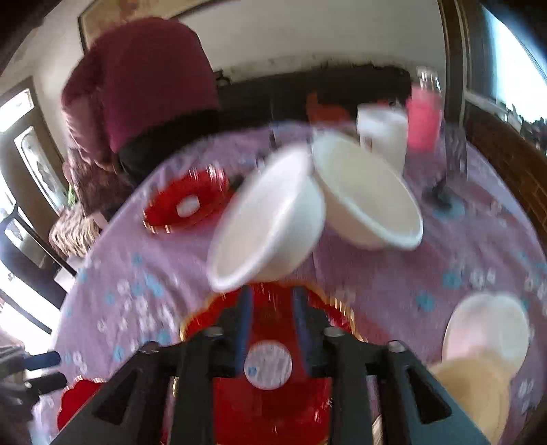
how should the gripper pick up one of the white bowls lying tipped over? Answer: Pinch it gently across the rim wall and lift slowly so it doesn't roll or knock the piece next to it.
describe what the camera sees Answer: A table with a patterned lavender cloth holds red dishes, white bowl-like pieces lying on their sides and a pink bottle-like item, with dark gripper fingers at the bottom and chairs behind.
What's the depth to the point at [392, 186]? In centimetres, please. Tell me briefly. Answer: I'd estimate 22.5 centimetres.
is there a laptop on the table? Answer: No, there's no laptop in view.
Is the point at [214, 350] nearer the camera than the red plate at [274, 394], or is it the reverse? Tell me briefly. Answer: It's the point at [214, 350].
